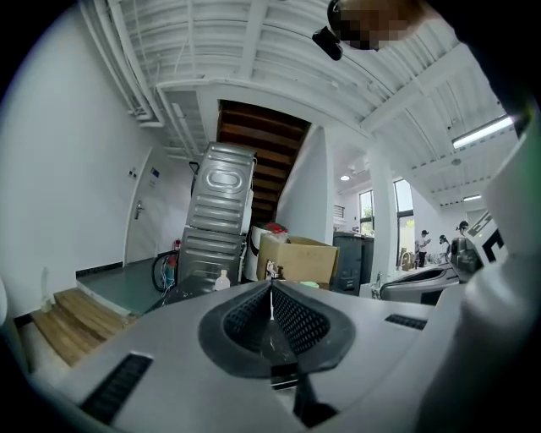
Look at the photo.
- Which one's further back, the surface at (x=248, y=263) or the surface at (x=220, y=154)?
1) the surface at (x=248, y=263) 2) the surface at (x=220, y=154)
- 1
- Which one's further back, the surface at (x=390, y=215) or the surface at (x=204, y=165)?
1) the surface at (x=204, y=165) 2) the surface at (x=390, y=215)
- 2
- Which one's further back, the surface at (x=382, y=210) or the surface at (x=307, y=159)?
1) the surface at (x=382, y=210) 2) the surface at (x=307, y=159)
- 2
